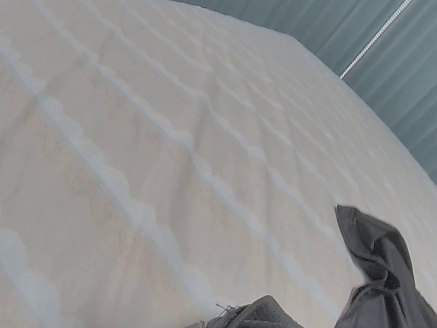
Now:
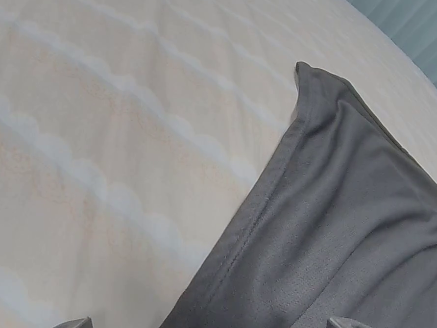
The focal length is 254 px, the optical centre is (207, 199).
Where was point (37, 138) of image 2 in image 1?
[22, 275]
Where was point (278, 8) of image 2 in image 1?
[316, 123]
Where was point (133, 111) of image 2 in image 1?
[145, 258]
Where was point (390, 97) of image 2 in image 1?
[413, 229]
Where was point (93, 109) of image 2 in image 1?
[98, 246]
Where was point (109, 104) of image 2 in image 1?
[118, 243]
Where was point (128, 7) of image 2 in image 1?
[166, 106]
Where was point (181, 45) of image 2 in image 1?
[215, 167]
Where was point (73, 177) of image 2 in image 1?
out of view
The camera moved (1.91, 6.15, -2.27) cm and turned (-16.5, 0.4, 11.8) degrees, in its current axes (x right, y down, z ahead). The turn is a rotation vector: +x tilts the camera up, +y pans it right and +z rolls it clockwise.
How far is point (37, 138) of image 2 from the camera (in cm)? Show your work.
Match in image 1: (22, 275)
Lens distortion: too large to triangulate
Estimated depth ≈ 13.7 cm
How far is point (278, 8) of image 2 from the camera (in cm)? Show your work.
Match in image 1: (316, 123)
Lens distortion: too large to triangulate
Estimated depth ≈ 38.3 cm
